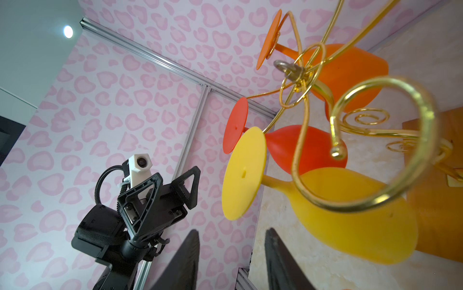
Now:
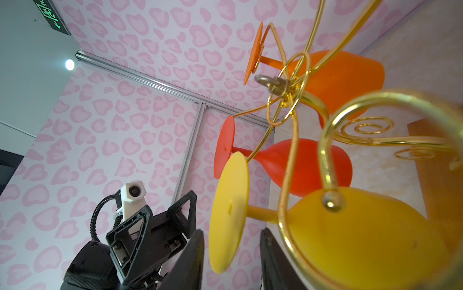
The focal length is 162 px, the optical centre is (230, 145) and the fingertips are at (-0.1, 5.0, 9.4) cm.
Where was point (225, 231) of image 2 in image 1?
[239, 192]
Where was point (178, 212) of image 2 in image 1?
[181, 185]
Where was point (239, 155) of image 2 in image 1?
[256, 129]
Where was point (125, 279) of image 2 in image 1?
[135, 235]
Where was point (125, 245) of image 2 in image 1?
[135, 207]
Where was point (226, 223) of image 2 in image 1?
[240, 184]
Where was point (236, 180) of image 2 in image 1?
[251, 151]
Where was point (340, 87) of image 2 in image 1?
[347, 80]
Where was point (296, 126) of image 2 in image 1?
[307, 108]
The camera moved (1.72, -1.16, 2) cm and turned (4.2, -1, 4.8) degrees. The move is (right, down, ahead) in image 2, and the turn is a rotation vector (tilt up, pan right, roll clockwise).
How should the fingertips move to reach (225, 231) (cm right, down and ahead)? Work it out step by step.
In image 1: (239, 192)
Lens distortion: small
Without the rotation = (239, 192) rotated by (-4.2, 1, -4.8) degrees = (247, 204)
Shift in y = 204 − 231 = -27 px
Pixels from centre = 204 − 145 = 59 px
Depth = (focal length × move down − pixels from centre × move ahead) / shift = (162 × (-1.16) − 59 × 2) / (-27) = (-187.92 − 118) / (-27) = -305.92 / (-27) = 11.3 cm
Right of the camera ≈ -0.3 cm
Down from the camera ≈ 5.6 cm
Offset = (right, down, depth) − fingertips = (-0.3, 5.6, 11.3) − (-0.1, 5.0, 9.4) = (-0.2, 0.6, 1.9) cm
If I closed now, would that point be between the fingertips? maybe
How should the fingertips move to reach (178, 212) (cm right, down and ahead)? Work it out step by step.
In image 1: (181, 185)
Lens distortion: small
Without the rotation = (181, 185) rotated by (-4.2, 1, -4.8) degrees = (187, 202)
Shift in y = 202 − 212 = -10 px
Pixels from centre = 202 − 145 = 57 px
Depth = (focal length × move down − pixels from centre × move ahead) / shift = (162 × (-1.16) − 57 × 2) / (-10) = (-187.92 − 114) / (-10) = -301.92 / (-10) = 30.2 cm
Right of the camera ≈ -9.6 cm
Down from the camera ≈ 11.6 cm
Offset = (right, down, depth) − fingertips = (-9.6, 11.6, 30.2) − (-0.1, 5.0, 9.4) = (-9.5, 6.6, 20.8) cm
If I closed now, would that point be between the fingertips? no
